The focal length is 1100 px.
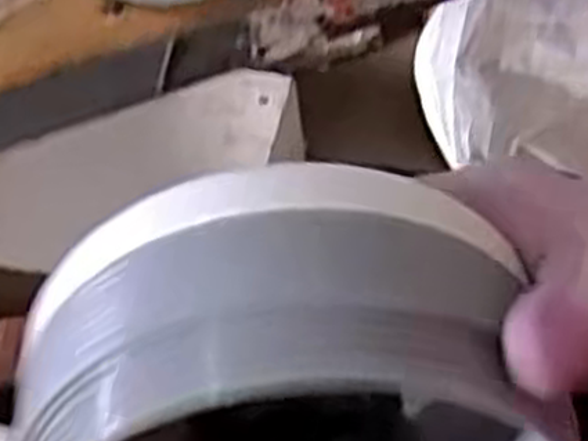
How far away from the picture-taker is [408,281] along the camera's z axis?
0.898ft

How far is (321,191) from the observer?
0.291 metres

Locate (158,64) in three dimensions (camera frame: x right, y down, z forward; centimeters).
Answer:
(-6.9, -7.9, 57.0)

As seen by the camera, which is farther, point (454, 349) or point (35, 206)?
point (35, 206)

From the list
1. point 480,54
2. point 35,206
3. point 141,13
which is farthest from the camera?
point 35,206

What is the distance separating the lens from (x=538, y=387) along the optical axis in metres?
0.259

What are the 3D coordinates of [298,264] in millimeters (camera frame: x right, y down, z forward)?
(1, 11, 267)

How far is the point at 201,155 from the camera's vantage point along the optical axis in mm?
1226

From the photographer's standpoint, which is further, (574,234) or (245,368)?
(574,234)

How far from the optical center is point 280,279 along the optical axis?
263 millimetres

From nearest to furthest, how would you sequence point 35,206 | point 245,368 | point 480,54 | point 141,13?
point 245,368, point 141,13, point 480,54, point 35,206

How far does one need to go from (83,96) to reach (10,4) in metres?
0.057

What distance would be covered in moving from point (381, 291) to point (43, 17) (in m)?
0.354

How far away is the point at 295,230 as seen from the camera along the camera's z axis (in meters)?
0.273

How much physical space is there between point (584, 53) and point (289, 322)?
70.8cm

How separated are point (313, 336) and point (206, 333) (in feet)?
0.080

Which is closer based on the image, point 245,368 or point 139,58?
point 245,368

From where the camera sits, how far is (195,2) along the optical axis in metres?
0.560

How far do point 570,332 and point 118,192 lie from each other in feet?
3.167

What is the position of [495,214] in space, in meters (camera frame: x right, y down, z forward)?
(0.058, -0.001, 0.316)

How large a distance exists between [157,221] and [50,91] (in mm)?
283

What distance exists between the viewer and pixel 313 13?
58.9 centimetres

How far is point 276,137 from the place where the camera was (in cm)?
128.7
